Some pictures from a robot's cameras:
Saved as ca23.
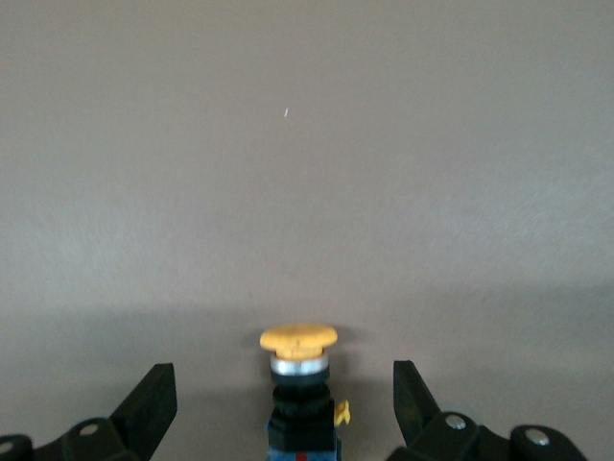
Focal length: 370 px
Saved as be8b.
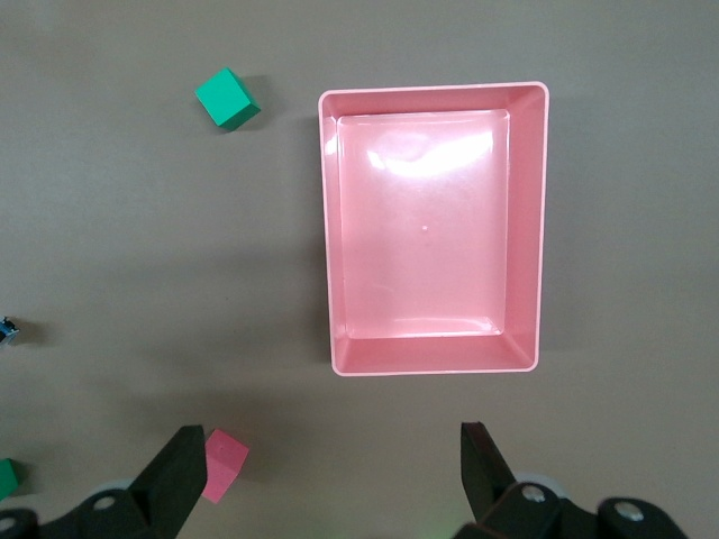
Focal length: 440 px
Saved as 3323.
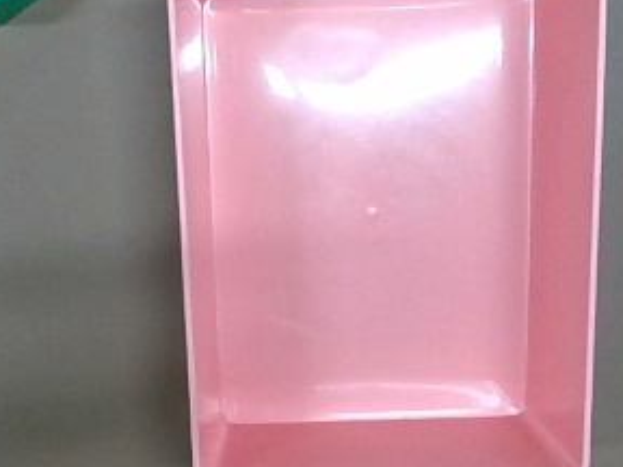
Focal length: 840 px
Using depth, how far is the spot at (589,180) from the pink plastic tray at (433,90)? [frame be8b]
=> It comes to 9.7 inches.
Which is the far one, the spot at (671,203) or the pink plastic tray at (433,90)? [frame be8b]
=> The spot at (671,203) is the farther one.
